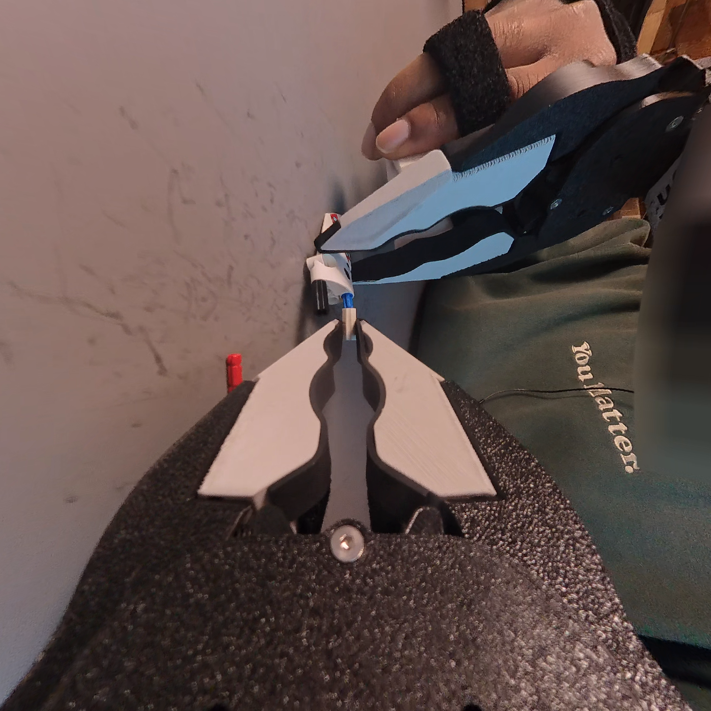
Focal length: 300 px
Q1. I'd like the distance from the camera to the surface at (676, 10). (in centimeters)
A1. Around 460.7 cm

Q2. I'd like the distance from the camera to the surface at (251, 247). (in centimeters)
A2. Around 11.5 cm

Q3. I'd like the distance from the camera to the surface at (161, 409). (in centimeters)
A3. Around 8.9 cm

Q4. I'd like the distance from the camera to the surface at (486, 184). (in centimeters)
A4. Around 12.4 cm

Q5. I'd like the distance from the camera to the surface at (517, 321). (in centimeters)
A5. Around 29.9 cm

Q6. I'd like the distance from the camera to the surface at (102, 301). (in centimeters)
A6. Around 7.3 cm

